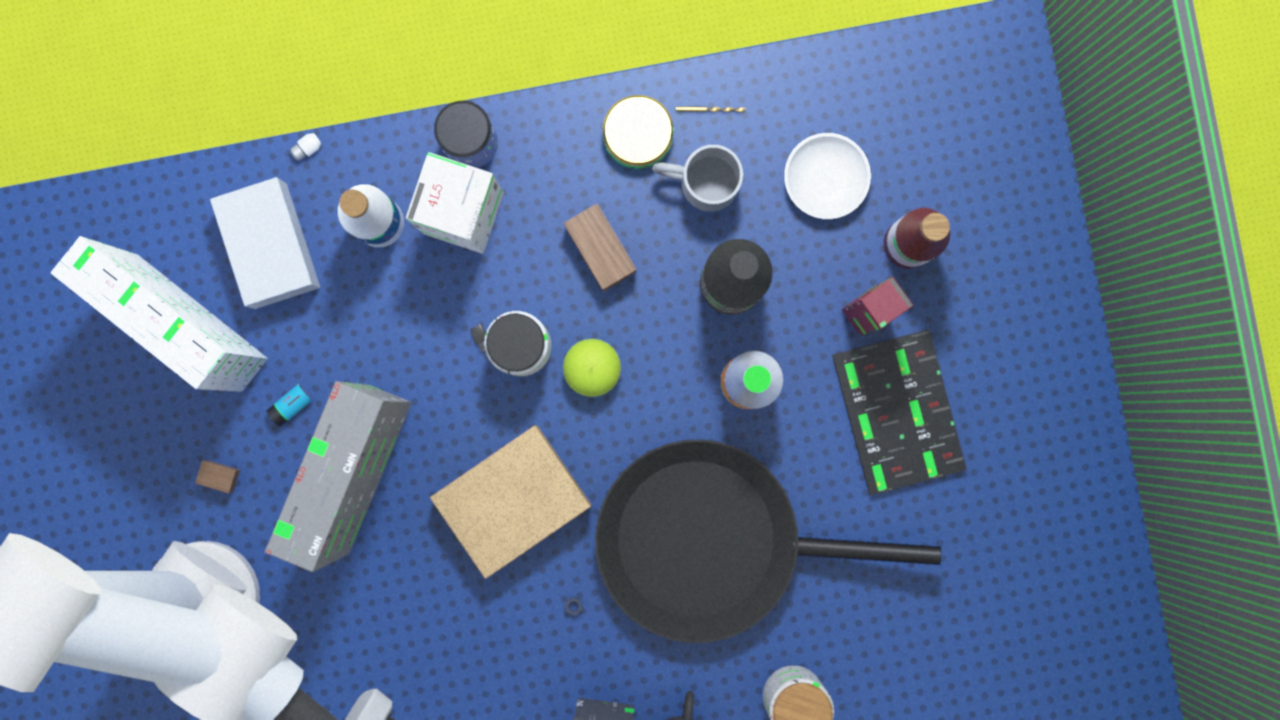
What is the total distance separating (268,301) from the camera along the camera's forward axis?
2.454 meters

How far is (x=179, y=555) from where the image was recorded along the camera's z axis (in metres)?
2.318

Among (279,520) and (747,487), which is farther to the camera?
(747,487)

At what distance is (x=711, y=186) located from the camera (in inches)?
98.02

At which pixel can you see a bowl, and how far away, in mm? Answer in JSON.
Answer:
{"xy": [827, 175], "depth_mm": 2490}

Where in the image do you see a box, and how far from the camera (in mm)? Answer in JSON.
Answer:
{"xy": [510, 501], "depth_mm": 2421}

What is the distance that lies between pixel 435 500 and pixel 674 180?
0.479 meters

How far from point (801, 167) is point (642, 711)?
2.231 ft

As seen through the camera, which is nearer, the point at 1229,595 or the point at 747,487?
the point at 1229,595

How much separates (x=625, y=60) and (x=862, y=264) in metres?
0.822

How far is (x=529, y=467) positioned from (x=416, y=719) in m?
0.339

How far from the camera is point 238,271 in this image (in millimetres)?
2421

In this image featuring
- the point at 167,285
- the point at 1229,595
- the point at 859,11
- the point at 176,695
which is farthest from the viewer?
the point at 859,11

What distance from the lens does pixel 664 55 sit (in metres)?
3.179

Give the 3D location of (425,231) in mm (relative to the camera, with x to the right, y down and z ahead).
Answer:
(-251, -150, 2422)

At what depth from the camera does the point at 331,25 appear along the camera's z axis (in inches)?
125.15

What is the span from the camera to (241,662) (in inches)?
79.92

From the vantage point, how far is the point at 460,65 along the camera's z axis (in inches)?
125.11

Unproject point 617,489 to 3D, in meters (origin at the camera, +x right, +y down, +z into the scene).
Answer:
(-0.027, 0.153, 2.449)
